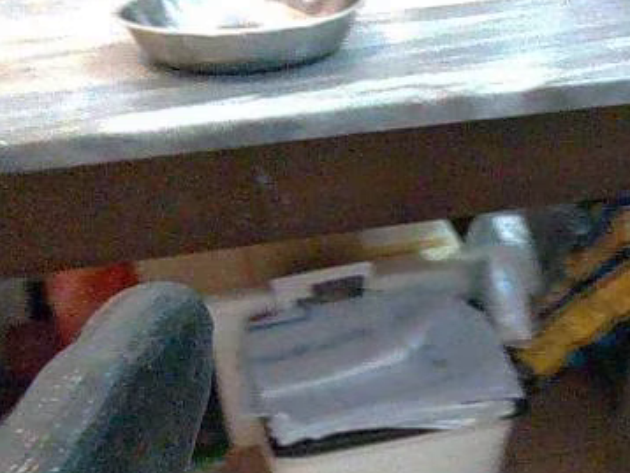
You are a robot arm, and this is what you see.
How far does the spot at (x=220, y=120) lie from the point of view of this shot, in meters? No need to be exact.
0.38 m

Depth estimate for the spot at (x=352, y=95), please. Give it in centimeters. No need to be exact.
39 cm

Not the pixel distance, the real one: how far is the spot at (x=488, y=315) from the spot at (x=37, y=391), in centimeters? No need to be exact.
95 cm

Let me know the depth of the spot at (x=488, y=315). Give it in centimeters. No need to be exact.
98 cm

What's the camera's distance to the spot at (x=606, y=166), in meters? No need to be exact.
0.46 m

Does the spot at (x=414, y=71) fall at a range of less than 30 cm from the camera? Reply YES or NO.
NO

